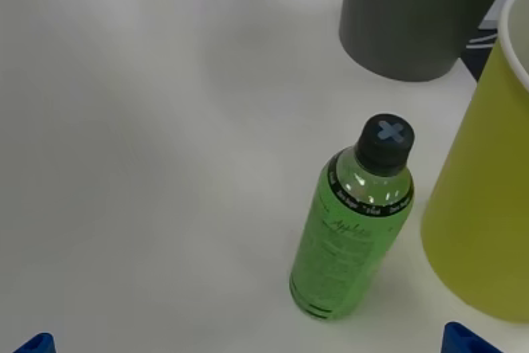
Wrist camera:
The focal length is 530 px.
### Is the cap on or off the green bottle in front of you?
The cap is on the bottle.

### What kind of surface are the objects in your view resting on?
A plain, whitish flat surface

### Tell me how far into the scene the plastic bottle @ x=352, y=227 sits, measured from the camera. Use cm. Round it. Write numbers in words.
thirty-three centimetres

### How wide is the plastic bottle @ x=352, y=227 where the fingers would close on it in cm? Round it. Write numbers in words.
six centimetres

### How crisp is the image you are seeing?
Slightly soft and grainy

